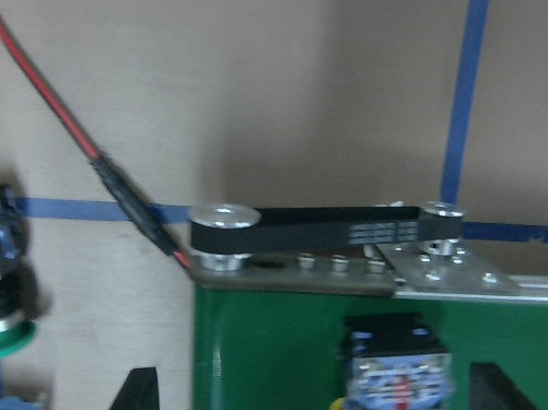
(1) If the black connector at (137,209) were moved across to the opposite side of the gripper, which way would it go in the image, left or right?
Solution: right
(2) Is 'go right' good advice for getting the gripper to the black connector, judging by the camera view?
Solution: no
